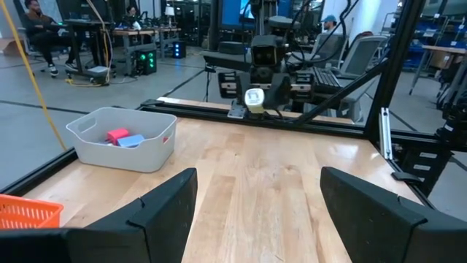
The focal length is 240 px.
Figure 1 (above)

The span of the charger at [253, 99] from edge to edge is 1.2 inches.
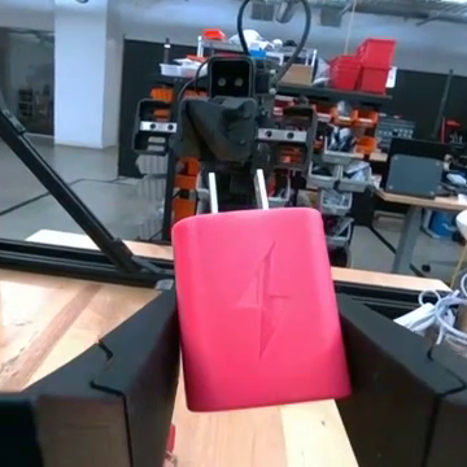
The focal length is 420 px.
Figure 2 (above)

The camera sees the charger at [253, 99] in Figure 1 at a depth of 15.3 inches.
